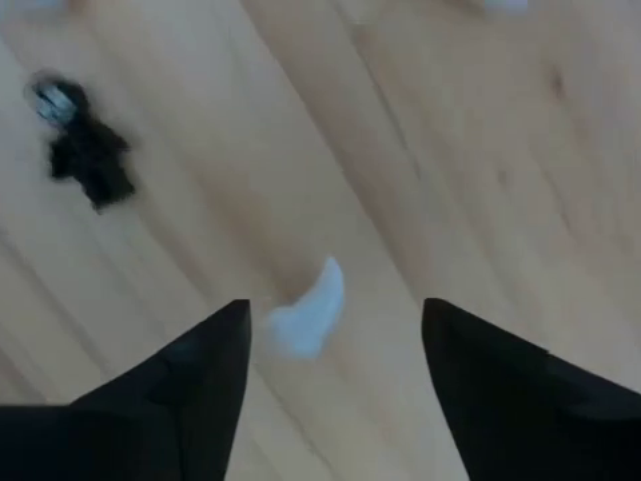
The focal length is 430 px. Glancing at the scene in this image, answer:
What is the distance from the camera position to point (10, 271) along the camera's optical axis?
0.427 ft

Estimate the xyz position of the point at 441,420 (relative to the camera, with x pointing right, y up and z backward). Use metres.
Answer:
(0.044, -0.066, -0.162)

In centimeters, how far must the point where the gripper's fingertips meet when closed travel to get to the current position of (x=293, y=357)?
4.7

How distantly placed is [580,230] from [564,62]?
56mm

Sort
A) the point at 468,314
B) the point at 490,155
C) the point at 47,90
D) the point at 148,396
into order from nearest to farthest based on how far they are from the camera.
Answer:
the point at 148,396, the point at 468,314, the point at 47,90, the point at 490,155

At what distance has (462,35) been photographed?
0.439ft

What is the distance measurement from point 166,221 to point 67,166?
1.27 inches

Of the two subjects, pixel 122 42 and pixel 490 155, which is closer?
pixel 122 42

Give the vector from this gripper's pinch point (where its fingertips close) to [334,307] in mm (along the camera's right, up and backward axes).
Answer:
(0, -4, -38)

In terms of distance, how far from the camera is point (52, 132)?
123mm

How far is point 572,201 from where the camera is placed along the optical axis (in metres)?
0.150

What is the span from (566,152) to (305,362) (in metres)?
0.112

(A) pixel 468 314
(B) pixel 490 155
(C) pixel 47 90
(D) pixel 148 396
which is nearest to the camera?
(D) pixel 148 396

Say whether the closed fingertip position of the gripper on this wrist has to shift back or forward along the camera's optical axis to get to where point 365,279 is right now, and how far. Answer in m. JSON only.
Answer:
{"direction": "forward", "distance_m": 0.037}

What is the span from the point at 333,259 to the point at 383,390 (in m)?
0.052

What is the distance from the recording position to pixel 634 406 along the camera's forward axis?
60 millimetres

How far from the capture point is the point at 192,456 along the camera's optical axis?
2.57 inches

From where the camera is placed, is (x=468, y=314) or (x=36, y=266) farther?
(x=36, y=266)

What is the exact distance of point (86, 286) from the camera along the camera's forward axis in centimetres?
13.5

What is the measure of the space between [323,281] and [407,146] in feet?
0.167

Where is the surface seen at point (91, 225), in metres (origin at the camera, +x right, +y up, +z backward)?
(-0.071, 0.005, -0.131)

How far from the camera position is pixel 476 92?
138 mm

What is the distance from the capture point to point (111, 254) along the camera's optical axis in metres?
0.134

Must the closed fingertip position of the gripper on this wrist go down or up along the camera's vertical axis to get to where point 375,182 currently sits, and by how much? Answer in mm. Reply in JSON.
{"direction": "up", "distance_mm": 37}

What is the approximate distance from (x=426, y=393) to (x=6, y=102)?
166 mm

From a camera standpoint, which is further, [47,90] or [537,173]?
[537,173]

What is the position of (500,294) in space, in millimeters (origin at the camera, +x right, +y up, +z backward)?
(62, -19, -155)
